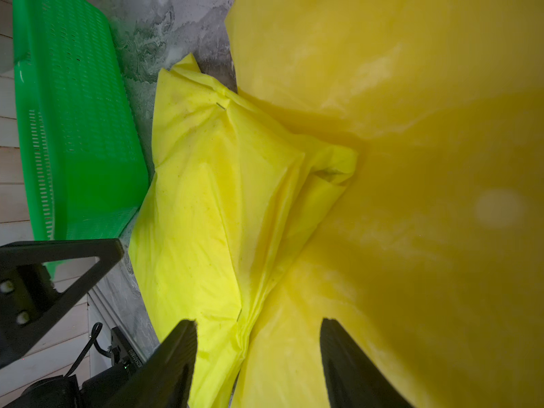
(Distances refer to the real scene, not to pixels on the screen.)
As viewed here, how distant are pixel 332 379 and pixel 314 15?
0.138 meters

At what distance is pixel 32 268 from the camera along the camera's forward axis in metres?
0.144

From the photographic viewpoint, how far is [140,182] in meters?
0.271

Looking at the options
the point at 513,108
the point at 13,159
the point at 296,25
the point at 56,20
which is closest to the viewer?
the point at 513,108

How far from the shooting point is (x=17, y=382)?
0.473 meters

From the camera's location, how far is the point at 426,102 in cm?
9.2

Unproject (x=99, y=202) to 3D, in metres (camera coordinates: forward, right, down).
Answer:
(0.234, -0.183, -0.002)

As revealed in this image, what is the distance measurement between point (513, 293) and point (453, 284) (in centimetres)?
1.7

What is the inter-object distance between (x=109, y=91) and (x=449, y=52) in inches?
13.29

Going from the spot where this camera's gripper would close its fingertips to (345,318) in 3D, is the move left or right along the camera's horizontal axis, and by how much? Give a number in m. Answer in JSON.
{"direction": "right", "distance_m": 0.039}

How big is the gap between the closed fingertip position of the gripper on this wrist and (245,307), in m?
0.039

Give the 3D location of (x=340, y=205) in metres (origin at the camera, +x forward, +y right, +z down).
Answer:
(0.112, 0.033, 0.001)

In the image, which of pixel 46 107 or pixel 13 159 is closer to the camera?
pixel 46 107

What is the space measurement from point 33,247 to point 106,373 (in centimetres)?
27.1

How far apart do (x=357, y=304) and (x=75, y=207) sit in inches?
10.16

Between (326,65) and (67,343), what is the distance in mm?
773

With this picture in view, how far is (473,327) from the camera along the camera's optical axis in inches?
3.81

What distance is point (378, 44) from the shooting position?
3.68 inches

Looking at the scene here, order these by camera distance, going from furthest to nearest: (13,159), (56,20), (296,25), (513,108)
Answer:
(13,159) → (56,20) → (296,25) → (513,108)

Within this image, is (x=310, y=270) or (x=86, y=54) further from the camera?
(x=86, y=54)

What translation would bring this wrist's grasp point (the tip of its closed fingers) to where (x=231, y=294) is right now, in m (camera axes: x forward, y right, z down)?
(0.041, -0.021, 0.001)

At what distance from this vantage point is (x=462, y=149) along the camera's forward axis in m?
0.089

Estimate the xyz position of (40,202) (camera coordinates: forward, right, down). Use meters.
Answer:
(0.389, -0.412, -0.002)

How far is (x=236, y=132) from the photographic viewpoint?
4.70 inches

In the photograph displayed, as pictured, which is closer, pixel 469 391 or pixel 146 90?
pixel 469 391

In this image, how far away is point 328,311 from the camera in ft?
0.381

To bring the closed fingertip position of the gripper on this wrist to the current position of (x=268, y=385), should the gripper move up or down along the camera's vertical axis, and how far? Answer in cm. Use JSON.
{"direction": "down", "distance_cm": 5.3}
